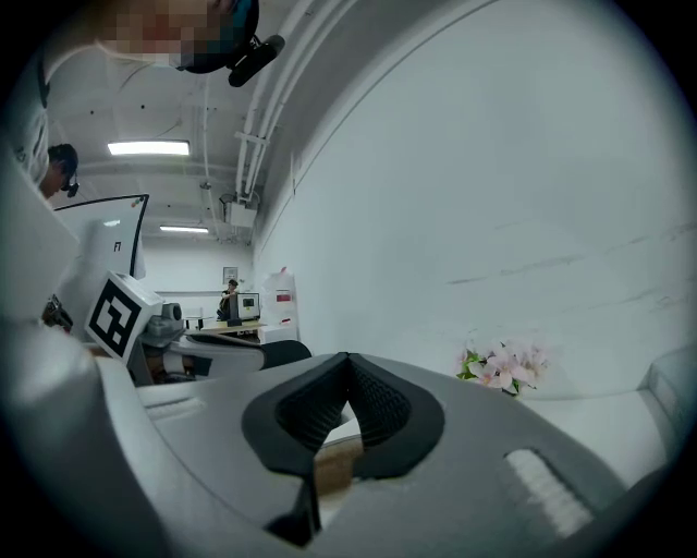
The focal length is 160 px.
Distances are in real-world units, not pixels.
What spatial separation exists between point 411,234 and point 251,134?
72.42 inches

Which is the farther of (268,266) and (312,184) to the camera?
(268,266)

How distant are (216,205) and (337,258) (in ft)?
11.584

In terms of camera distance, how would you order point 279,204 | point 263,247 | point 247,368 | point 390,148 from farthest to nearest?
point 263,247 → point 279,204 → point 390,148 → point 247,368

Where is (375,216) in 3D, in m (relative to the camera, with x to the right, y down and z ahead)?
(0.097, -0.234, 0.627)

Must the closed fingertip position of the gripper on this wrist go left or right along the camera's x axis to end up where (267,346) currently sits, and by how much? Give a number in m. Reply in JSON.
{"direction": "left", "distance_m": 0.522}

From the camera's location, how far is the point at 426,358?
44.6 centimetres

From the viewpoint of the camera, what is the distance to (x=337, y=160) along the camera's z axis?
84.8cm

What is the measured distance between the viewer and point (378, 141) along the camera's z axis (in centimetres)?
59.3

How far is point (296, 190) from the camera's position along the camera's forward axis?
1367mm

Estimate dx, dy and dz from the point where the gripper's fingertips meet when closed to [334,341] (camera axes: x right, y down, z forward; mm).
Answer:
(-78, 306, 754)

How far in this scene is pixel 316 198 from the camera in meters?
1.044

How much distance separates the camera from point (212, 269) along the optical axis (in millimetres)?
3697

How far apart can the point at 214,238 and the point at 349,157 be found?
4.651m

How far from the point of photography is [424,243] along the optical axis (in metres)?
0.465

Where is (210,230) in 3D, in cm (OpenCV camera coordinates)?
(-352.2, -113.9, 336.3)

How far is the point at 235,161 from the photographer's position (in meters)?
2.069

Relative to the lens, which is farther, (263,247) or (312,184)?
(263,247)

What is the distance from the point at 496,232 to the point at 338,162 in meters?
0.864

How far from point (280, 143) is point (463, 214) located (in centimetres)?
267.1

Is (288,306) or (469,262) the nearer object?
(469,262)

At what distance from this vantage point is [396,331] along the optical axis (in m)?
0.542

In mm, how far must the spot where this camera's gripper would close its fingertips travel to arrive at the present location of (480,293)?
398

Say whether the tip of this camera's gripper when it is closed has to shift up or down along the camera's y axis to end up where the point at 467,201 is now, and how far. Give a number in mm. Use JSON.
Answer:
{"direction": "up", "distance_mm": 247}

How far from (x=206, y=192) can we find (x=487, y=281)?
160.91 inches

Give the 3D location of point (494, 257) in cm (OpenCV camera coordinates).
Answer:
(33.7, -4.2, 31.2)

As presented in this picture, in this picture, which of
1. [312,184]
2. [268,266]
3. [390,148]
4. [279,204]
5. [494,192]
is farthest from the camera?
[268,266]
